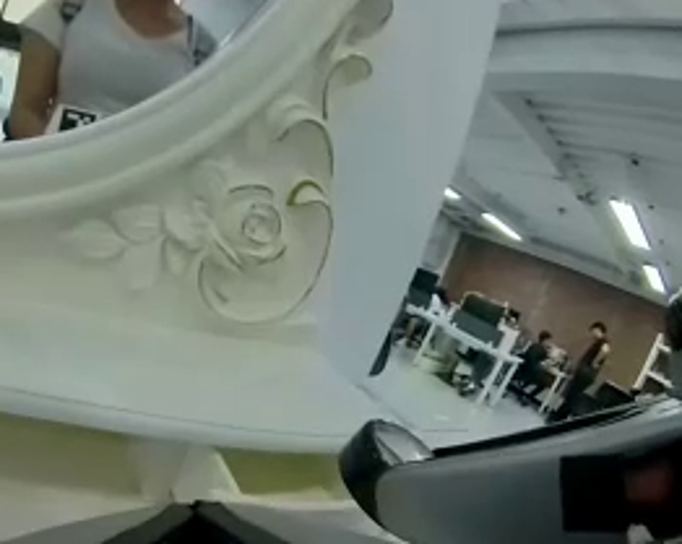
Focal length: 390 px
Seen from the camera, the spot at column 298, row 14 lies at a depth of 27 cm.
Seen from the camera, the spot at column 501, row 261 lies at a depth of 457 cm.
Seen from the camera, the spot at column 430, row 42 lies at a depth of 42 cm.
